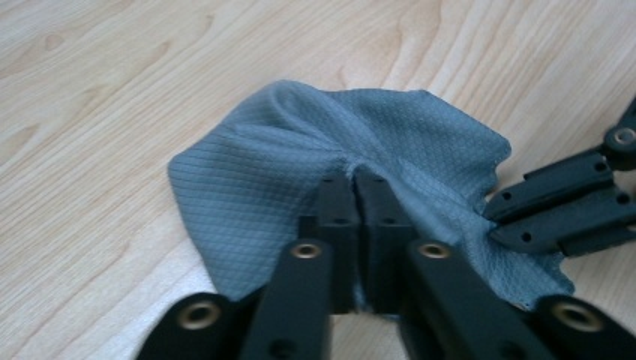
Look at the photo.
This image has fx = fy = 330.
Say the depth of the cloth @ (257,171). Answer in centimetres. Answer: 11.1 cm
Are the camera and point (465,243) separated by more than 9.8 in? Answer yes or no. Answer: No
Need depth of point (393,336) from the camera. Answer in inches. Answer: 4.5 in
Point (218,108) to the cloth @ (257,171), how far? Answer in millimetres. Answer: 75 mm
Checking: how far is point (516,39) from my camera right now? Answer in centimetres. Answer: 18.5 cm
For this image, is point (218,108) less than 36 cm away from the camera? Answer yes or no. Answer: Yes
